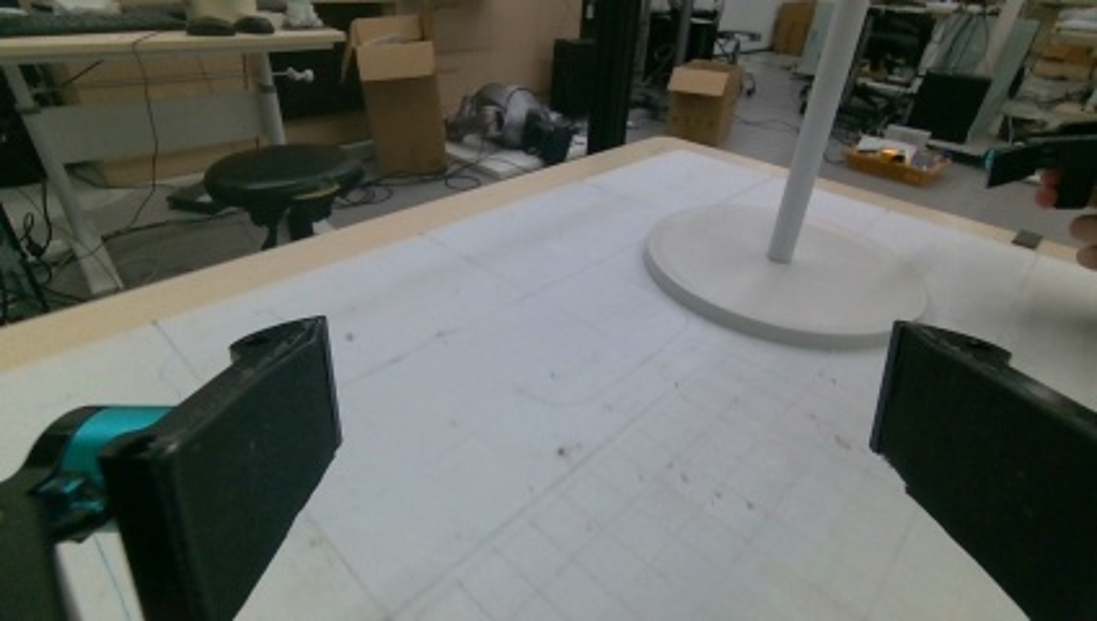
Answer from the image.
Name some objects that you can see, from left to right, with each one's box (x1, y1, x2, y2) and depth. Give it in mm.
white desk: [0, 140, 1097, 621], 287 mm
white desk: [0, 28, 344, 295], 1499 mm
black computer mouse: [186, 16, 235, 36], 1285 mm
black round stool: [204, 145, 365, 248], 1079 mm
black computer mouse: [235, 16, 274, 34], 1328 mm
brown cardboard box: [347, 13, 448, 173], 1976 mm
white round stand: [644, 207, 929, 349], 404 mm
brown cardboard box: [668, 60, 743, 145], 2756 mm

